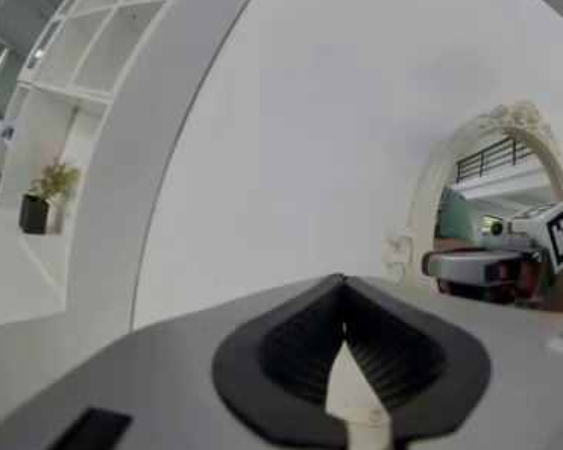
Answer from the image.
What is the depth value of point 521,85? In millimetres, please. A rough figure will do. Don't use digits.
Three hundred sixty-nine millimetres.
At what distance from the camera does point 138,55 appear? In millimetres, please. A rough figure will do. Don't use digits.
Four hundred twenty-one millimetres.
Point 501,299 is how far from the camera? In millimetres, please. A rough figure will do. Don't use digits.
One hundred ninety-seven millimetres.
